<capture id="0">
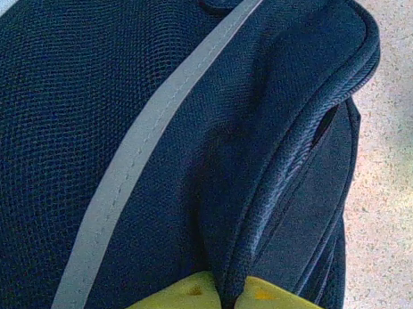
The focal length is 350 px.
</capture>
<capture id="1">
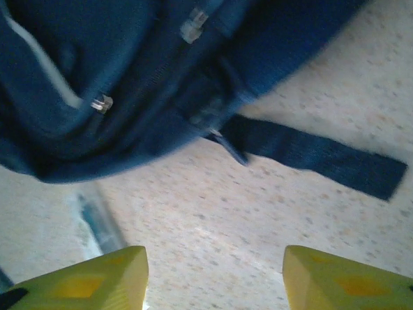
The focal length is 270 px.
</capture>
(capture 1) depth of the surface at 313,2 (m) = 0.123
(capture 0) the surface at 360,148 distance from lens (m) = 0.339
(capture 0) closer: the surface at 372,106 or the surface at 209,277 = surface at 209,277
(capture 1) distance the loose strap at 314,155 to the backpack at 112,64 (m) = 0.139
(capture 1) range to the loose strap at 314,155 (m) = 0.170
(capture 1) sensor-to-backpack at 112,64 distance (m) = 0.171
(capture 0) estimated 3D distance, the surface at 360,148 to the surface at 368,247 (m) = 0.096
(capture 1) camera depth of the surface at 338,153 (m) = 0.164
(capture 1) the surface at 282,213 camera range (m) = 0.186
